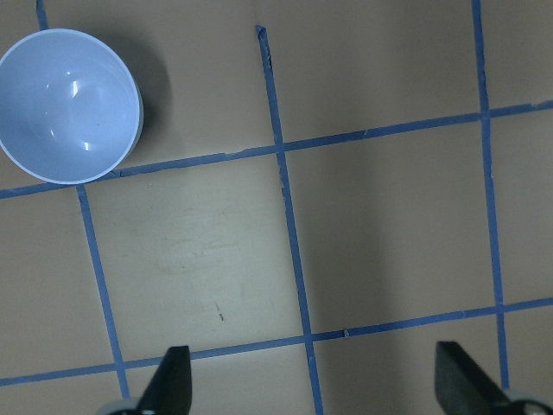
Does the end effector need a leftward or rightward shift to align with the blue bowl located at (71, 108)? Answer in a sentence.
Pretty sure it's left.

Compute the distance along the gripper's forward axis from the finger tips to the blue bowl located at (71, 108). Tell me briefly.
Close to 0.306 m.

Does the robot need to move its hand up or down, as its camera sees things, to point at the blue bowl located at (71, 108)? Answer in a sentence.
Shift up, then it points at the blue bowl located at (71, 108).

